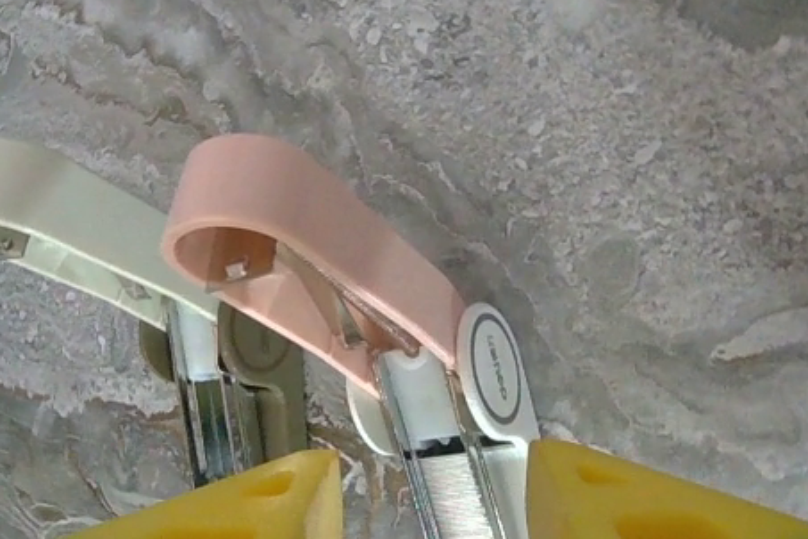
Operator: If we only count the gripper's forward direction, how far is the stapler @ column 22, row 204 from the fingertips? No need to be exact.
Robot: 4 centimeters
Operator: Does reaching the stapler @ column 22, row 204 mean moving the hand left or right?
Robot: Left
